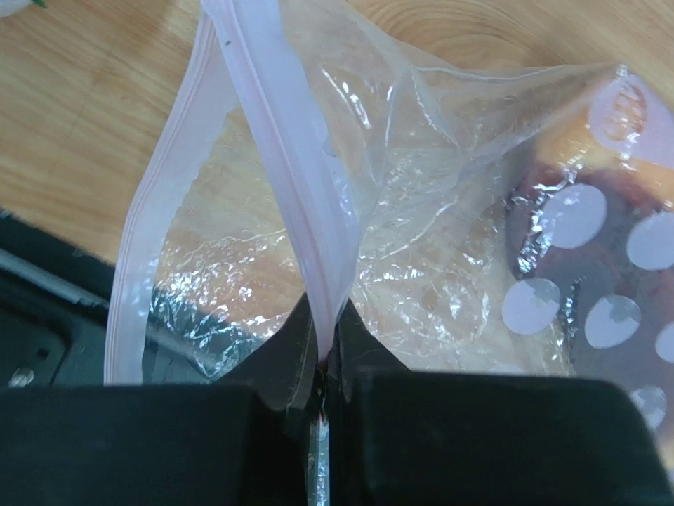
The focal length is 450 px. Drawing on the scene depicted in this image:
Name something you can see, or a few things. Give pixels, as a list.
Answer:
- pinkish zip strip (281, 180)

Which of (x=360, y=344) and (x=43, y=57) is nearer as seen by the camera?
(x=360, y=344)

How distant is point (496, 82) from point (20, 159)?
22.3 cm

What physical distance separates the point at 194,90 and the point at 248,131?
2.9cm

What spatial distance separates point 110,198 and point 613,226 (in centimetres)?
24.6

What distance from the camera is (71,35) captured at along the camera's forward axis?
187 millimetres

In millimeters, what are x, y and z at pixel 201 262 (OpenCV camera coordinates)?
(-71, 5, 234)

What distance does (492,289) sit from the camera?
0.239 meters

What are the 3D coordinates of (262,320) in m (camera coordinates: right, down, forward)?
(-0.042, 0.038, 0.250)

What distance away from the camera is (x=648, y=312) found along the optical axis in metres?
0.244

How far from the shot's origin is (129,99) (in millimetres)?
198

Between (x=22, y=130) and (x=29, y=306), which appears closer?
(x=22, y=130)

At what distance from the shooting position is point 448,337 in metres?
0.249

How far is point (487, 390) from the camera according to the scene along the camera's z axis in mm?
34

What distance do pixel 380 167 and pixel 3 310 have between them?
0.689 ft

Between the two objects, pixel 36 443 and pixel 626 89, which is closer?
pixel 36 443

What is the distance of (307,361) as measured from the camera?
3.58 inches

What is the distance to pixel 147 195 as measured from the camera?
0.712 ft
